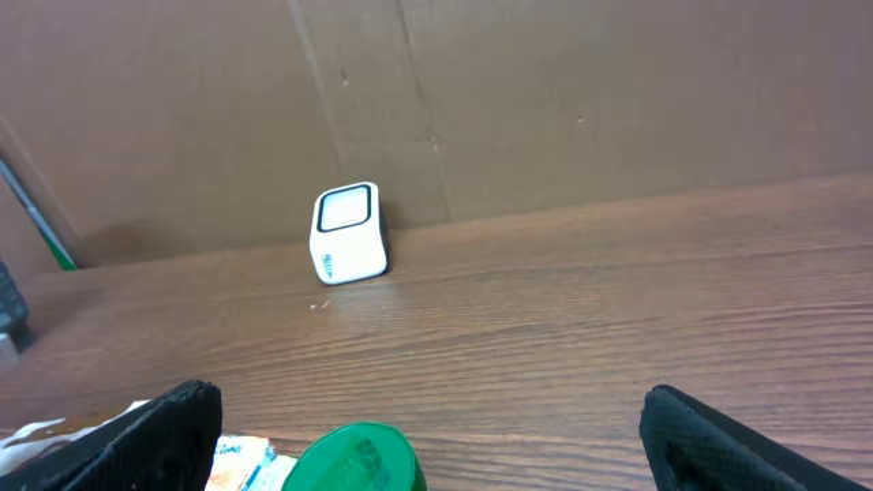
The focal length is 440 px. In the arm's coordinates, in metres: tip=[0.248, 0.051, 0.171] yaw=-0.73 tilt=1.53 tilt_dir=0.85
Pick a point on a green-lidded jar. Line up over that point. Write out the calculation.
Green-lidded jar: at (362, 458)
Spot straight below the gripper: below the image
Gap right in the image ≈ -0.055 m
Gap up in the image ≈ 0.066 m
Image right, in the arm's axes = (cos(yaw), sin(yaw)) = (cos(-0.73), sin(-0.73)) = (0.745, -0.667)
Image up, in the arm's axes = (-sin(yaw), cos(yaw)) = (0.667, 0.745)
Move = gap right * image right + gap up * image up = -0.055 * (0.745, -0.667) + 0.066 * (0.667, 0.745) = (0.003, 0.086) m
Target = tip + move = (0.248, 0.051) + (0.003, 0.086) = (0.251, 0.137) m
Distance to move = sqrt(0.003^2 + 0.086^2) = 0.086 m
Lined up already (within 0.02 m)? 0.086 >= 0.02, so no
